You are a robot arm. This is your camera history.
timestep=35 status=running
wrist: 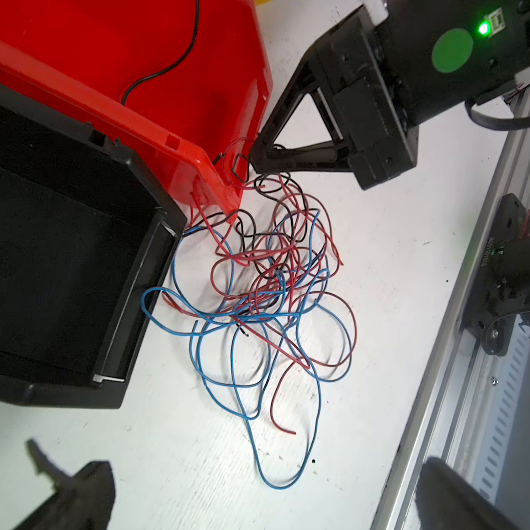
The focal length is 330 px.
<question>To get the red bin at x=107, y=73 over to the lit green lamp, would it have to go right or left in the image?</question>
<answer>right</answer>
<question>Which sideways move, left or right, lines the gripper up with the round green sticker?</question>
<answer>right</answer>
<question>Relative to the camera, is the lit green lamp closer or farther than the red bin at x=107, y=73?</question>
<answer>closer</answer>
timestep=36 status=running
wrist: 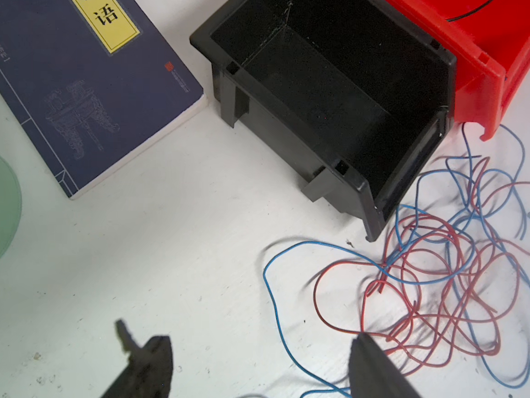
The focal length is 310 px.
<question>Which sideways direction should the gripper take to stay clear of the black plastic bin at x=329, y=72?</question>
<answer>left</answer>
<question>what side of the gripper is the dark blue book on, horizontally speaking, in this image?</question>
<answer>left</answer>
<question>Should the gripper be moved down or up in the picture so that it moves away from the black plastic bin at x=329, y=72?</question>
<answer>down</answer>
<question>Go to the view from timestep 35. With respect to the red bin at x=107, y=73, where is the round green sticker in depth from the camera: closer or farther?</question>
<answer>closer</answer>
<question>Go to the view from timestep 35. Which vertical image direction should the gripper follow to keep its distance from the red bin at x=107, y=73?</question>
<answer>down</answer>
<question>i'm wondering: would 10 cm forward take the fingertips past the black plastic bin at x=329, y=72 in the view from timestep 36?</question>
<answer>no</answer>
